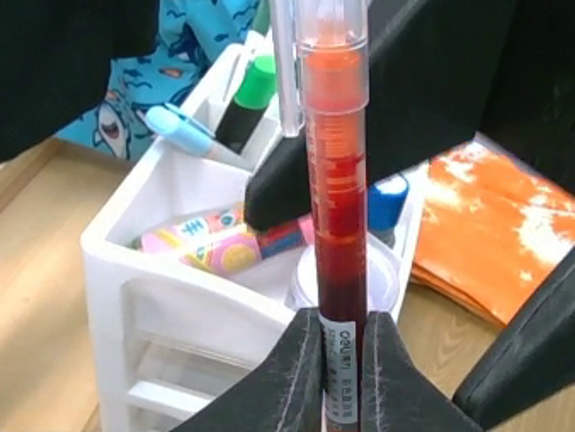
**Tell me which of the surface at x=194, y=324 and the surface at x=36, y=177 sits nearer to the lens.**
The surface at x=194, y=324.

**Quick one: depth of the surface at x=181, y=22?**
62.3 cm.

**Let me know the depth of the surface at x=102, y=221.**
36.2 cm.

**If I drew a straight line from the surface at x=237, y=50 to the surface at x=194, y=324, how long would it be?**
22.2 cm.

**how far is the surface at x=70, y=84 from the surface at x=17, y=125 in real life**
4.1 cm.

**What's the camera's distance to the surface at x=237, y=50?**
50.1 cm.

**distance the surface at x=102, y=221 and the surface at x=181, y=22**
31.5 cm.

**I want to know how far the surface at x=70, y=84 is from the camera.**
44.6 cm.

